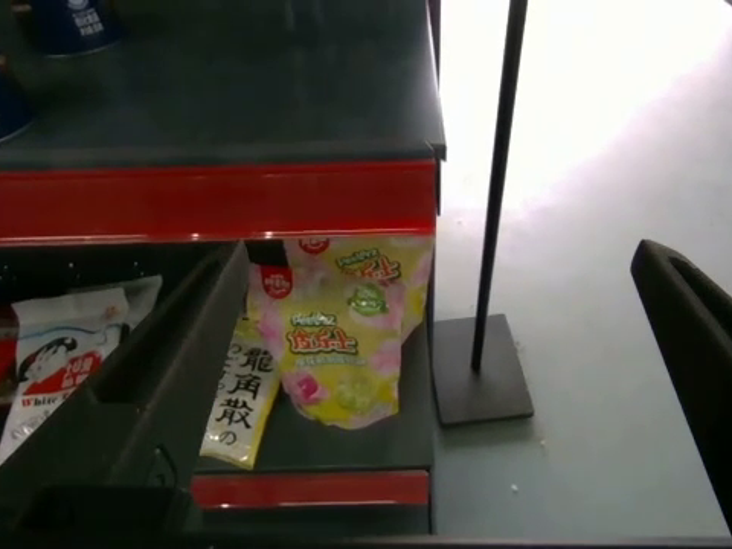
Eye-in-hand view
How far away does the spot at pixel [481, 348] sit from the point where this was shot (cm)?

108.9 cm

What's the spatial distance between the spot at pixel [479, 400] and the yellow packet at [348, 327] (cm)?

68.4 cm

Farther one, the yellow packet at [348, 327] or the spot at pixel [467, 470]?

The spot at pixel [467, 470]

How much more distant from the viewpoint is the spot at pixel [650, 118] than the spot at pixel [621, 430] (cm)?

71.7 cm

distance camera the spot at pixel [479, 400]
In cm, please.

109.5 cm

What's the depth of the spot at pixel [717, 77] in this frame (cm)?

189.6 cm

